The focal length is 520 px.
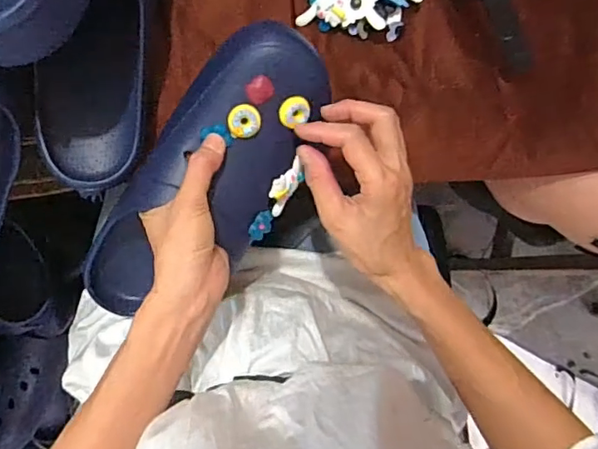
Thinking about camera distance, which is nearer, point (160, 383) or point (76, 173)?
point (160, 383)

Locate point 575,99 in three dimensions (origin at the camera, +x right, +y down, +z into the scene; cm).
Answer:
(28.1, -13.0, 55.4)

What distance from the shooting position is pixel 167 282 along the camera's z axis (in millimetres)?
358

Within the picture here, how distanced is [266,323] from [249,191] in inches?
5.30

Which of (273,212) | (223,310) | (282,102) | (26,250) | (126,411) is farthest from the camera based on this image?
(26,250)

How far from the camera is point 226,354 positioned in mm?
456

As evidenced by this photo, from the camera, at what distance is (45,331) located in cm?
63.3

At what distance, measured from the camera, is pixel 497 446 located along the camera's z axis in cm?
43.2

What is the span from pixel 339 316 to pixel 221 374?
14.7 cm

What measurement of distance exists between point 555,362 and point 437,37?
101.5cm

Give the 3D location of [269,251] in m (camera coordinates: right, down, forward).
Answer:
(-0.035, 0.029, 0.594)

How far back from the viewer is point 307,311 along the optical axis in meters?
0.503

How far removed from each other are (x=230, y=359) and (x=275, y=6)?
1.054 ft

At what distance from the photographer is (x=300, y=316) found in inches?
19.47

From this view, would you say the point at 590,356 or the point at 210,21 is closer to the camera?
the point at 210,21

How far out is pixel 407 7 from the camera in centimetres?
50.0

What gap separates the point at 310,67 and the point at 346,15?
12.0 cm

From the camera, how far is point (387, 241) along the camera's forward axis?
38.9 cm

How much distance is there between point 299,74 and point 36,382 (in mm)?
607

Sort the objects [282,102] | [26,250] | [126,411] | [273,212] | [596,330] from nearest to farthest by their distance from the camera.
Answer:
1. [126,411]
2. [282,102]
3. [273,212]
4. [26,250]
5. [596,330]

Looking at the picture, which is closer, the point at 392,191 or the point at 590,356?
the point at 392,191

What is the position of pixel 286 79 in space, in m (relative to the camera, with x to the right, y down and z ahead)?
(-0.010, -0.109, 0.383)

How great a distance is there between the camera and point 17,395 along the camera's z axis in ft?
2.375
